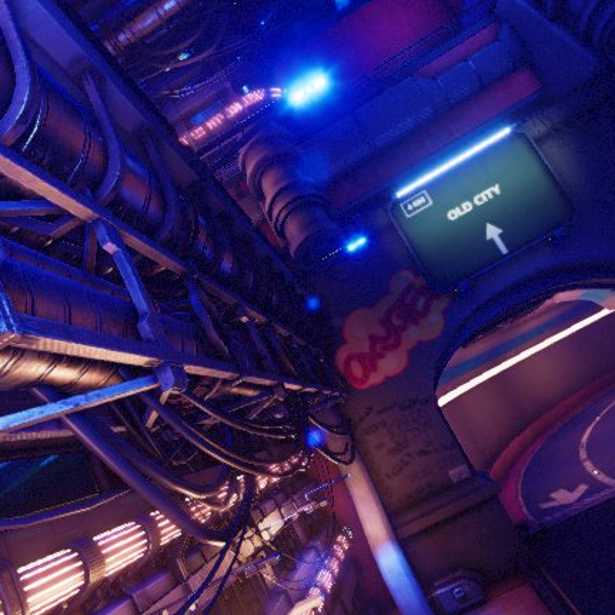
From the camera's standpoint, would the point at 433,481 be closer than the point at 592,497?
Yes

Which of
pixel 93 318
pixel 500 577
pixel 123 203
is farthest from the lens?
pixel 500 577

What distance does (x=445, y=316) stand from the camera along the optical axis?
2312 centimetres

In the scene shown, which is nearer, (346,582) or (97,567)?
(97,567)

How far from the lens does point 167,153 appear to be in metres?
9.04

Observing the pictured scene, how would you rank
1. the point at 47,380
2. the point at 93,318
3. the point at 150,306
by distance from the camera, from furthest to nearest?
the point at 150,306 → the point at 93,318 → the point at 47,380

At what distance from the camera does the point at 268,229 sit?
28513 mm

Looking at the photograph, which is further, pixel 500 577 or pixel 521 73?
pixel 521 73

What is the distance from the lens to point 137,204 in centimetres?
736

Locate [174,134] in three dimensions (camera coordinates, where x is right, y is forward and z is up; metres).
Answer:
(-3.05, 11.15, 3.88)

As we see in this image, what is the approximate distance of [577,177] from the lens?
23.3m

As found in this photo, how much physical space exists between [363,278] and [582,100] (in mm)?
13593

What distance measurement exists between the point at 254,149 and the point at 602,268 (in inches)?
757

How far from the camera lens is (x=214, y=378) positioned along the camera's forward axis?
8150mm

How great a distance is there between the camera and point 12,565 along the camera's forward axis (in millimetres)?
6058

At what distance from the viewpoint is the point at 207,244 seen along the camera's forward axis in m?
9.69

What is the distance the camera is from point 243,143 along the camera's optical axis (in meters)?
10.3

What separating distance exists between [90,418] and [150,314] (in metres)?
1.49

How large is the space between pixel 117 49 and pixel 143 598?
1616 inches

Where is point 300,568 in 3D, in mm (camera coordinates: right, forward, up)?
(-274, 16294, -9982)

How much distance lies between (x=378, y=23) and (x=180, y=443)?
4121cm

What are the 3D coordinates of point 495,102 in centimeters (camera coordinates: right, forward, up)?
(1062, 2713, 1132)

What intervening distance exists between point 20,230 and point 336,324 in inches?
703
